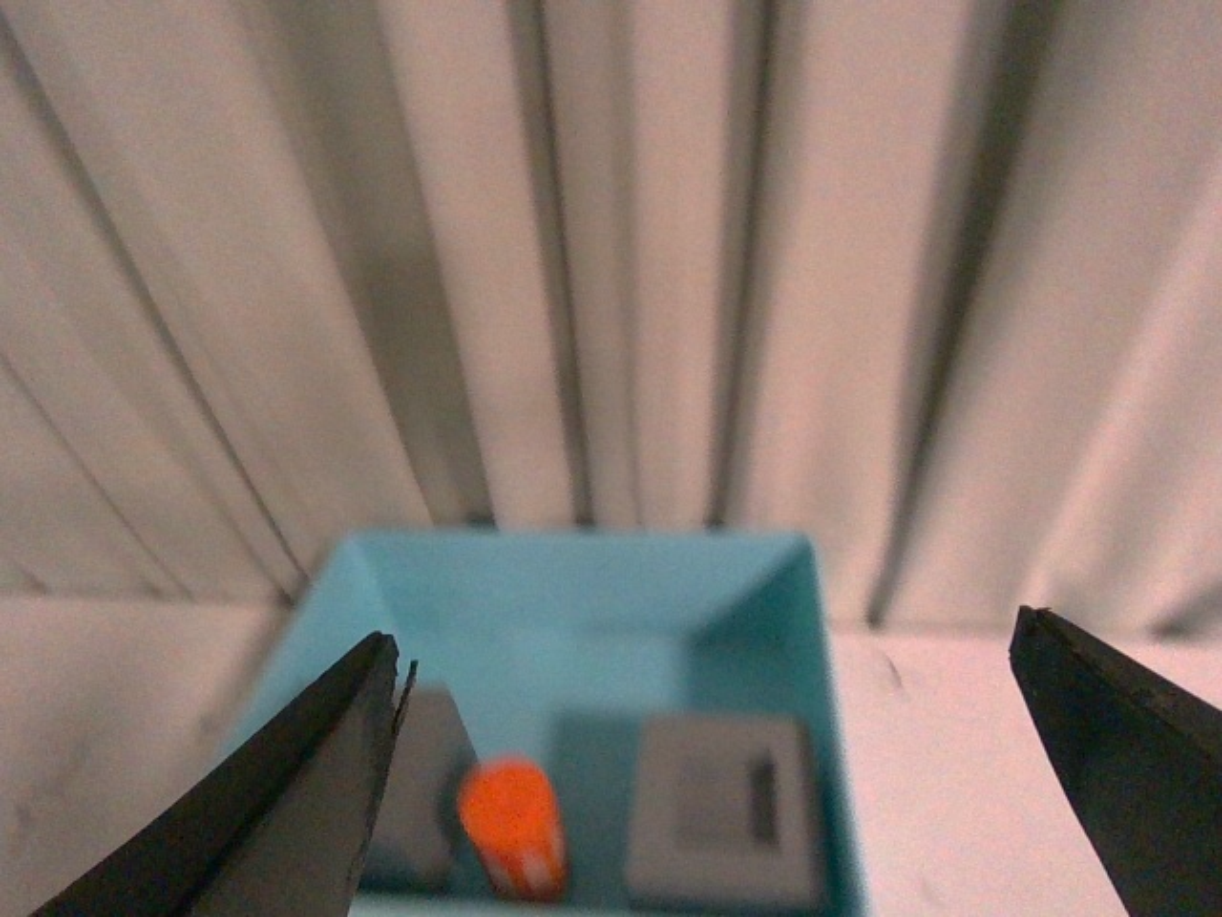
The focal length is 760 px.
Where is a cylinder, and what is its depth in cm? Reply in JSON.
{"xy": [514, 828], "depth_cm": 34.6}
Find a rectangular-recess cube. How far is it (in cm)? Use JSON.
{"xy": [726, 809], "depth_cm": 35.4}
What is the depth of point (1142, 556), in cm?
47.3
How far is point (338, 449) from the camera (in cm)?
48.3
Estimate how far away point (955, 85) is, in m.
0.313
